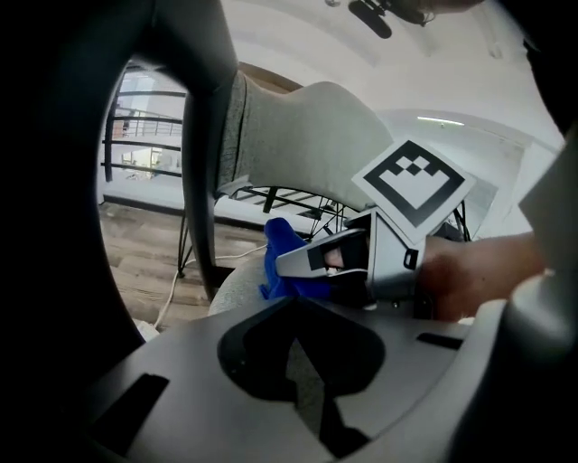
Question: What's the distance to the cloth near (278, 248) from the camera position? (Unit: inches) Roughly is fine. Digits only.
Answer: 6

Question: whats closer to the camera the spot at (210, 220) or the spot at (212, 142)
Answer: spot at (212, 142)

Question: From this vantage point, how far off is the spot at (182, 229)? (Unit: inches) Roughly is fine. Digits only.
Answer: 16

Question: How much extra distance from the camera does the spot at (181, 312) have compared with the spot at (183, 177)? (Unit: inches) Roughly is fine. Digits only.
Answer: 12

